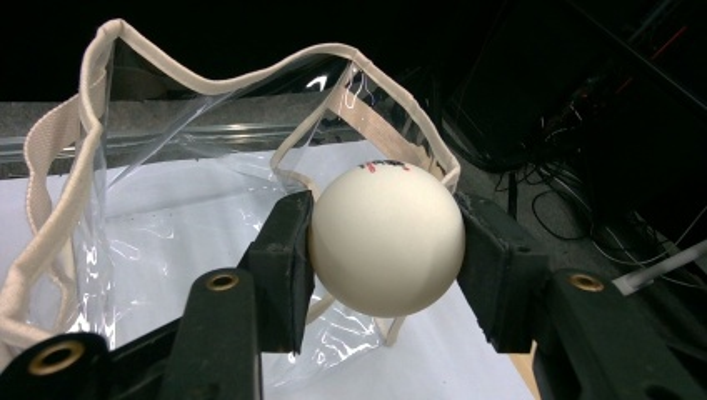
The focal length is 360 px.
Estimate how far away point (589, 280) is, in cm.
6.6
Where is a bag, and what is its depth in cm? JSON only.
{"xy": [124, 237], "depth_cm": 33.8}
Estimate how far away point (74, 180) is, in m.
0.135
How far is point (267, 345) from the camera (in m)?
0.074
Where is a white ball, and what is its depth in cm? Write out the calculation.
Position in the image: (386, 229)
Endpoints: (310, 226), (462, 251)
Size in the image = sqrt((462 - 310)**2 + (251 - 226)**2) = 154 px
Physical size ~ 3.6 cm
Distance from the camera = focal length * physical size / size in the image = 360 * 3.6 / 154 = 8.4 cm
